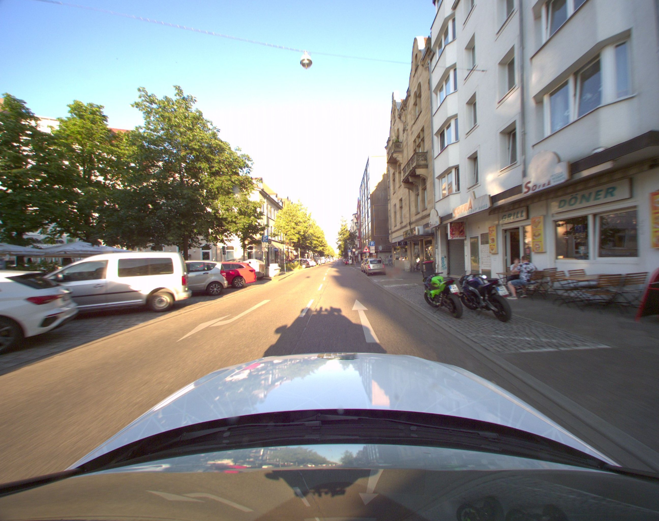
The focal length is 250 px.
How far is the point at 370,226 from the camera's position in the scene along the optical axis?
5412 centimetres

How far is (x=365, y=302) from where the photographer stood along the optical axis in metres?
8.78

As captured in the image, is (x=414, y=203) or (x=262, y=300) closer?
(x=262, y=300)

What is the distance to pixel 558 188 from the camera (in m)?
7.61

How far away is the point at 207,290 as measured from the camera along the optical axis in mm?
10838

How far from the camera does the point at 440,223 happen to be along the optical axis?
46.3ft

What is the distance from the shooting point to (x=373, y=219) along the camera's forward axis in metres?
51.8

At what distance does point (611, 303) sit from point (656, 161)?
3.30 m

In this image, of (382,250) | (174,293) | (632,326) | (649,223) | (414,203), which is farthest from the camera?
(382,250)

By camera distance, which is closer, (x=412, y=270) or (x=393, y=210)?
(x=412, y=270)

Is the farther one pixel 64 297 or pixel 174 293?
pixel 174 293

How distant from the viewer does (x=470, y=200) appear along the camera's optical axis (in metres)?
10.7

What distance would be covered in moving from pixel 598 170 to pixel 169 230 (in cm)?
1675

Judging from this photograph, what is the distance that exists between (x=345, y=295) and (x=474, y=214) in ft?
24.8

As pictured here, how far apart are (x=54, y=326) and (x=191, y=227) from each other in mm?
10042

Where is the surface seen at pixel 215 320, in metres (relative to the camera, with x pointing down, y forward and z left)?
(1.59, 6.41, 3.08)

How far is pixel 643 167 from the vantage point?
5.38m

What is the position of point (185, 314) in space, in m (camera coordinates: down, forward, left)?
(1.61, 7.29, 4.39)

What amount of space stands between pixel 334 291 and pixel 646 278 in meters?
9.56

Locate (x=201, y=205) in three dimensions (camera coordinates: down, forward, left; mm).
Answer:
(-3308, 15514, 8315)

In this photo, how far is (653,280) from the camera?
4701mm

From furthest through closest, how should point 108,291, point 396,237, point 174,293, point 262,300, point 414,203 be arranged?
point 396,237 → point 414,203 → point 262,300 → point 174,293 → point 108,291

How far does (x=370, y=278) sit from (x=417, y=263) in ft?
18.2
